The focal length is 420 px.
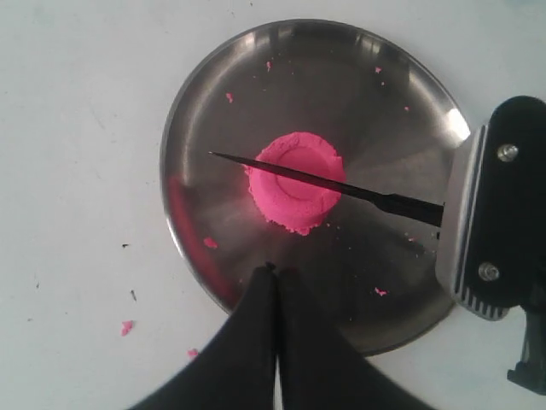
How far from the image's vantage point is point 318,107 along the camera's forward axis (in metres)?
0.35

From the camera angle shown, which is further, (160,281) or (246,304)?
(160,281)

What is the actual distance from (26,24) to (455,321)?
0.39 m

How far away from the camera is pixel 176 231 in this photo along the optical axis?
0.910 feet

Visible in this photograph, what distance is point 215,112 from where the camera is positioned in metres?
0.32

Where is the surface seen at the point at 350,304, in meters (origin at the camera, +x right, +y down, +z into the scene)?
(0.057, 0.086, 0.307)

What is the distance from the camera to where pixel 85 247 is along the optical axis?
0.903 feet

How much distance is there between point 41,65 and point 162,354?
0.22 m

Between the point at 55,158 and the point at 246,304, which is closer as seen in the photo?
the point at 246,304

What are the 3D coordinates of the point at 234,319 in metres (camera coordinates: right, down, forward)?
(-0.008, 0.028, 0.087)

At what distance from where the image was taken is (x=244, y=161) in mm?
312

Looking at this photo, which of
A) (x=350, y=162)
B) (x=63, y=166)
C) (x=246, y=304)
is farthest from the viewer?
(x=350, y=162)

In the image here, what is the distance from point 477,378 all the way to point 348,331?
10.6 centimetres

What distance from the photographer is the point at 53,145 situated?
29.0 cm

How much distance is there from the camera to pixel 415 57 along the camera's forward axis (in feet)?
1.30

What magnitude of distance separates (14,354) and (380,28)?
1.251ft

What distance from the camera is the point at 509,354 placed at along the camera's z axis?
326mm

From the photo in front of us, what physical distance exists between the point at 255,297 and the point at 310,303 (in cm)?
1.2

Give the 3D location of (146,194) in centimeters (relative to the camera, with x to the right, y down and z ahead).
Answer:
(-8.8, 0.6, 29.5)

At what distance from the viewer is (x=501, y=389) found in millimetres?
315

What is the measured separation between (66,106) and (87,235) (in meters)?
0.10

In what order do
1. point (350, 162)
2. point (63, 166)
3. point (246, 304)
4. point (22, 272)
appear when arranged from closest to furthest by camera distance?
point (246, 304) < point (22, 272) < point (63, 166) < point (350, 162)
